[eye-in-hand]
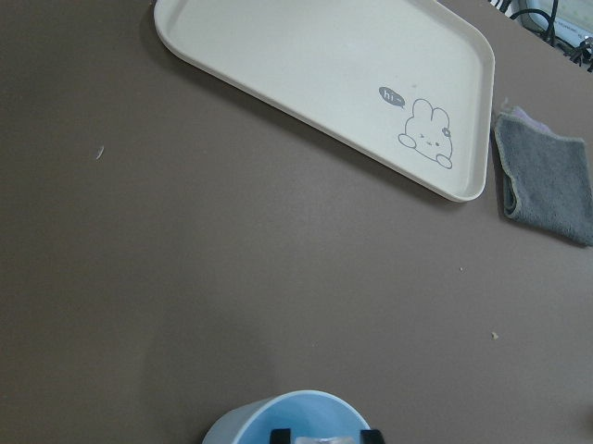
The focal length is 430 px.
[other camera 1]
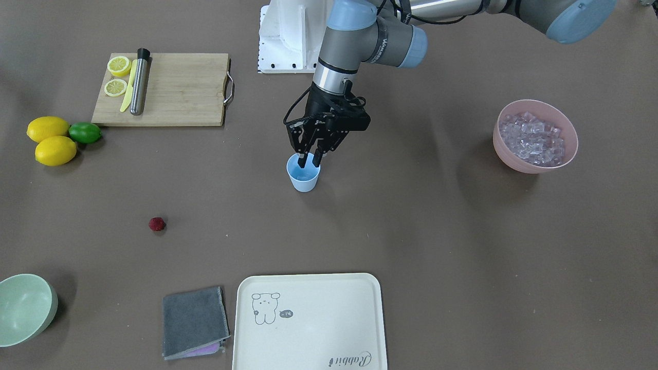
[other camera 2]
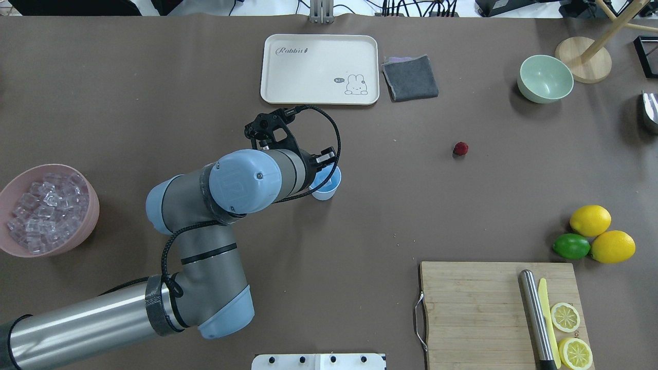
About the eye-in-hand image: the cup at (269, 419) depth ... 21.2 cm
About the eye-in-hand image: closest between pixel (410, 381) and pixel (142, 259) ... pixel (142, 259)
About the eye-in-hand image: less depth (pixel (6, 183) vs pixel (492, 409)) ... pixel (6, 183)
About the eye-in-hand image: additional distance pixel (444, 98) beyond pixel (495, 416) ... 9.3 cm
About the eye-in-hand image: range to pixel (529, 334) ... 36.6 cm
